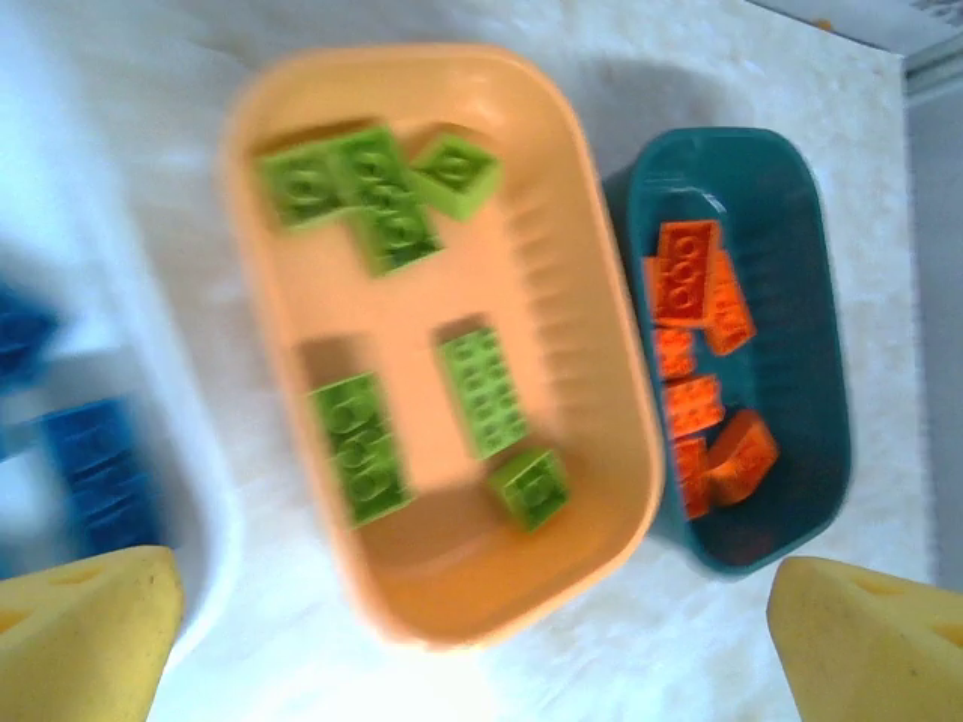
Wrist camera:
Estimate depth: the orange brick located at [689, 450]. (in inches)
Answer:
14.3
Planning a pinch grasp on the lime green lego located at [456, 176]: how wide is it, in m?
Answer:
0.038
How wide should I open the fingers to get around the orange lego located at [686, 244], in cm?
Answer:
3.1
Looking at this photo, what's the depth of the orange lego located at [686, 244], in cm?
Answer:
36.9
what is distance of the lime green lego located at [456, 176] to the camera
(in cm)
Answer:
28.9
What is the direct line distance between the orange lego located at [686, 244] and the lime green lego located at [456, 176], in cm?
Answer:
16.4
